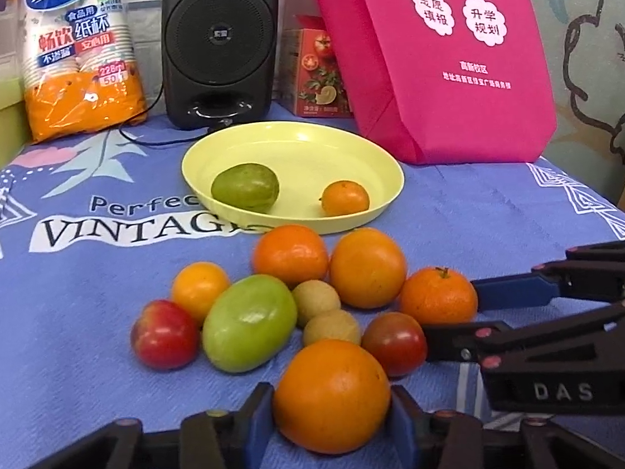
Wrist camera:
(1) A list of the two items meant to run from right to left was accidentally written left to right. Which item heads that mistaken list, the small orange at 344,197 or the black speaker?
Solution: the black speaker
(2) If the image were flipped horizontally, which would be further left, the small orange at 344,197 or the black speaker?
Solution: the small orange
